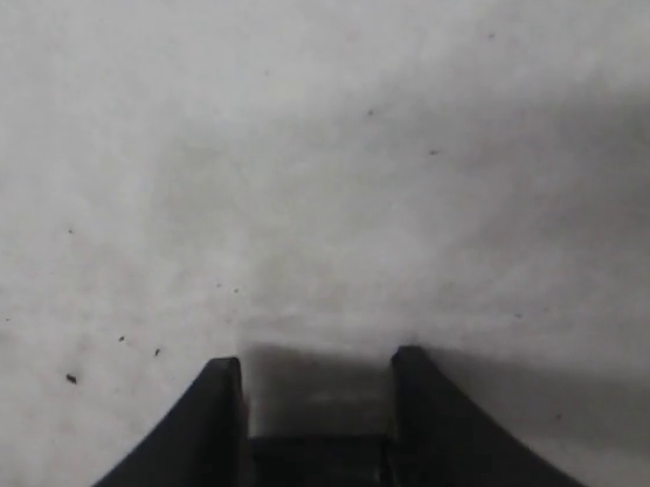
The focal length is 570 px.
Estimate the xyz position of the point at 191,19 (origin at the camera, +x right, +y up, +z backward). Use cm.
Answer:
(-2.5, 4.2, -10.6)

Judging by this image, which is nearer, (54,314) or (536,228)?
(536,228)

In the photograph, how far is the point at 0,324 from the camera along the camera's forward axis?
0.461ft

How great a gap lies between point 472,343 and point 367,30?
59 millimetres

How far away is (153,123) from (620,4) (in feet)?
0.277

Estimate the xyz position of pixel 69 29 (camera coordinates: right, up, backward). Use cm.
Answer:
(-5.1, 4.3, -11.3)

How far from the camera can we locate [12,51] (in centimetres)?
11.7

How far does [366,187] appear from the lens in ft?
0.340

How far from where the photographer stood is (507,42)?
0.092 m

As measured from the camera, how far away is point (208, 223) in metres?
0.115

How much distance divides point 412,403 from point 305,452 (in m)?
0.031

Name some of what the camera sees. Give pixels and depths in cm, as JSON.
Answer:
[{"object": "short dark sleeve", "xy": [317, 477], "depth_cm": 11.5}]

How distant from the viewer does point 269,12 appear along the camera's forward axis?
0.329ft

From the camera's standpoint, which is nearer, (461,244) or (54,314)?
(461,244)

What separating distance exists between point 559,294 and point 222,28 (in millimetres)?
77

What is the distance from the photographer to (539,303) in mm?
102

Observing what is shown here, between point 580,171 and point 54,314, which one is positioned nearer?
point 580,171

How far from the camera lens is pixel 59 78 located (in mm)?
117
